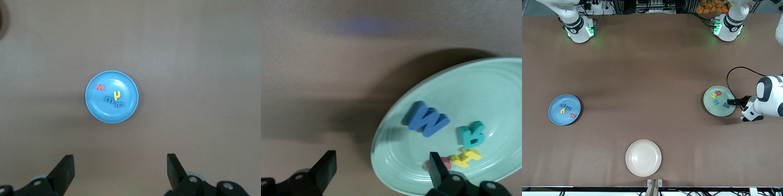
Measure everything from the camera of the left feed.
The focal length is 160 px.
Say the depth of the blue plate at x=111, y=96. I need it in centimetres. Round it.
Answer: approx. 61cm
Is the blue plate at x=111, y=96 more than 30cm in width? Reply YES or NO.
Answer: NO
